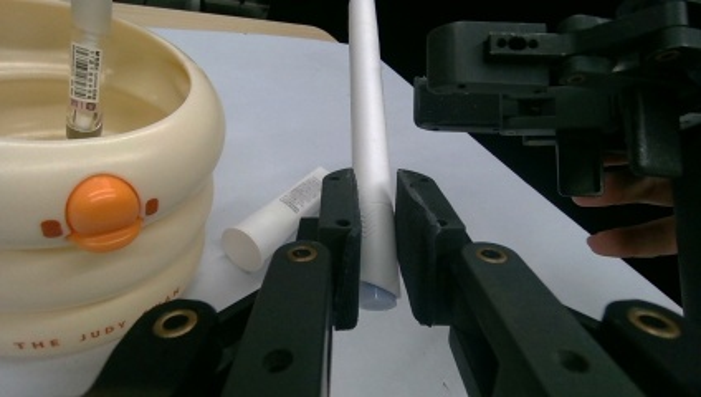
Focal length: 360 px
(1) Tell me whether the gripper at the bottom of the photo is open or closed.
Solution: partly open
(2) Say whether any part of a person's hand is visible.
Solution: Yes, some fingers are visible on the right side.
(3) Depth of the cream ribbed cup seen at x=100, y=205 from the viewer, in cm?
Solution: 8.8 cm
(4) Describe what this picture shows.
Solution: Black gripper jaws are positioned around a rolled white paper-like tube above a pale tabletop, with a cream ringed container on the left, a small white cylinder lying nearby, and another black mechanism with a person's fingers on the right.
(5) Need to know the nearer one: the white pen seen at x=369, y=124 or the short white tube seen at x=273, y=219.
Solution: the white pen
